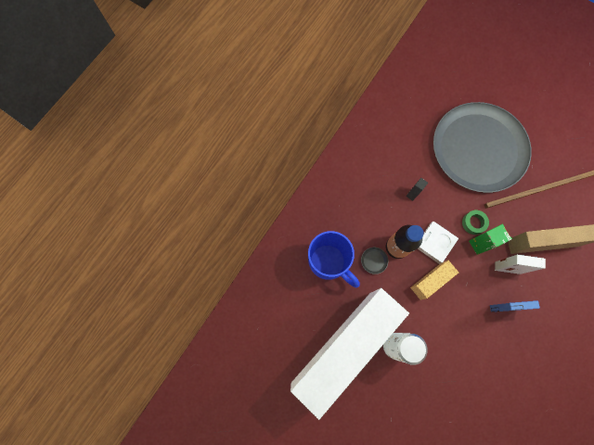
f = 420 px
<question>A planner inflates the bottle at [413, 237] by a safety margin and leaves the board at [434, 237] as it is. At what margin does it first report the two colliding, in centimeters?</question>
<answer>~1.1 centimeters</answer>
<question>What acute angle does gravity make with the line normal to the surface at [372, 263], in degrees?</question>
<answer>~0°</answer>
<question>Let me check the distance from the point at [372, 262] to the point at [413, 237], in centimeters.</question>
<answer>~15.3 centimeters</answer>
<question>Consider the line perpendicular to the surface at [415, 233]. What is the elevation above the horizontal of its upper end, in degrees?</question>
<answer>~90°</answer>
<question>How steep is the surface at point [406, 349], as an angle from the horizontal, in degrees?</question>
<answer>~1°</answer>
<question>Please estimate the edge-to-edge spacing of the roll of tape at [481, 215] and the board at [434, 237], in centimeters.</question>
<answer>~3.2 centimeters</answer>
